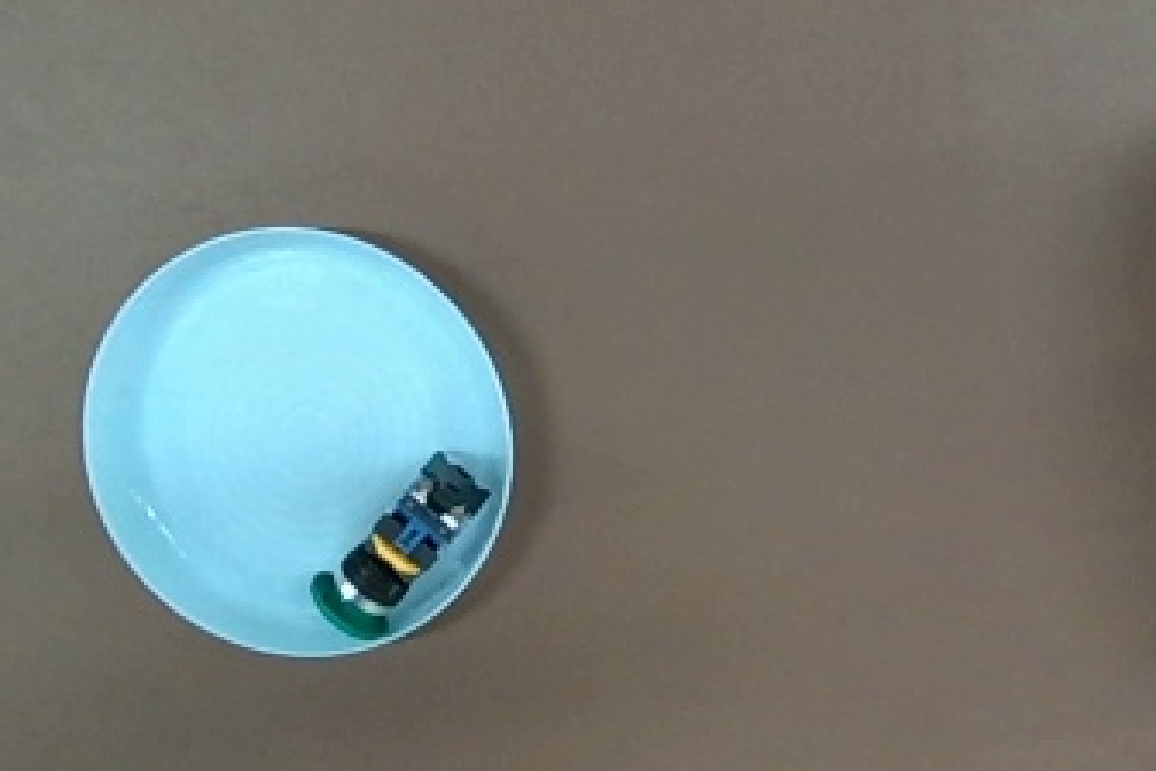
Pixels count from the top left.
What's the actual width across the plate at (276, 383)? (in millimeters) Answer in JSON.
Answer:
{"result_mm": 184}
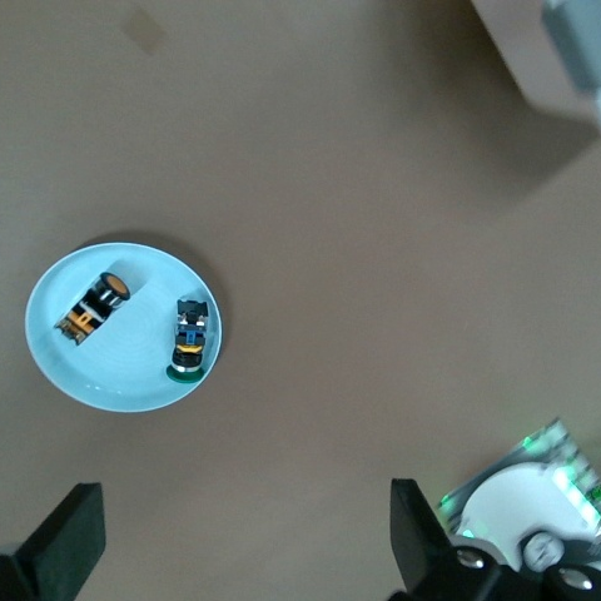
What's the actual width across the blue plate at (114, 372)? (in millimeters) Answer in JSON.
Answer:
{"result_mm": 185}
